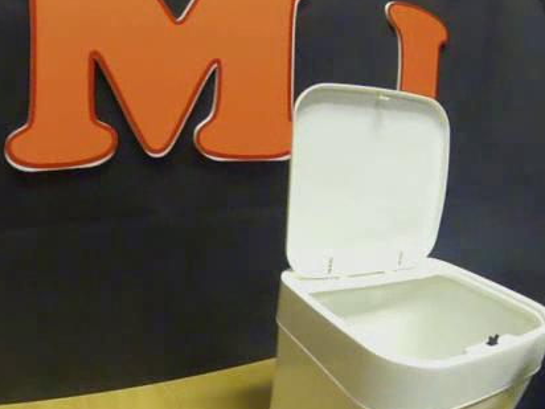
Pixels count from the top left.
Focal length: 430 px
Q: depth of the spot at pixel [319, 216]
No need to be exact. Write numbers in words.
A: Four hundred seven millimetres.
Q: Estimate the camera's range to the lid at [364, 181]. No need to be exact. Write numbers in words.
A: Four hundred twenty-five millimetres.
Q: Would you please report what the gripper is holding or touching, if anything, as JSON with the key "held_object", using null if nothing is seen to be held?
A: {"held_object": null}
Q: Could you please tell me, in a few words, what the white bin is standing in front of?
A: A dark wall with orange letters
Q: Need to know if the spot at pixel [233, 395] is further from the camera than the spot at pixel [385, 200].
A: Yes.
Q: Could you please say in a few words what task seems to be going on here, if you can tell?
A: Unclear; possibly using the open bin
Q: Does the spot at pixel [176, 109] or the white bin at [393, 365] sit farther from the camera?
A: The spot at pixel [176, 109].
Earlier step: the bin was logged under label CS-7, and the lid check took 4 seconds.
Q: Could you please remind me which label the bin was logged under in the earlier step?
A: The bin was logged under label CS-7.
